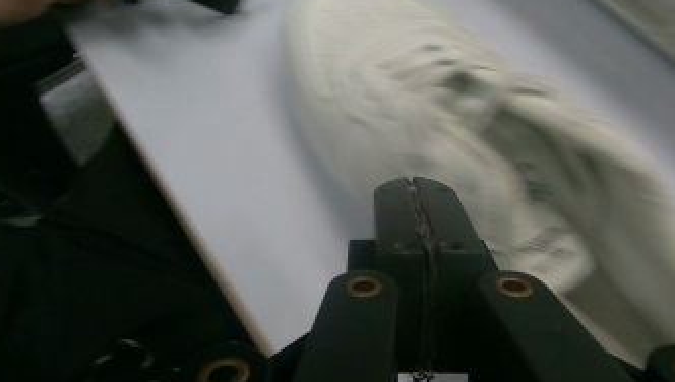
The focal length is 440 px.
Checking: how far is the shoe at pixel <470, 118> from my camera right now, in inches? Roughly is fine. 8 in
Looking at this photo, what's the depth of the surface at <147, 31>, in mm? 309 mm
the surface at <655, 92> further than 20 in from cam no
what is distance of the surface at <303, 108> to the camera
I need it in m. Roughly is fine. 0.24 m
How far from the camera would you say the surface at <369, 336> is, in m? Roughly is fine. 0.06 m
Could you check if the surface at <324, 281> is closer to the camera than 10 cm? no
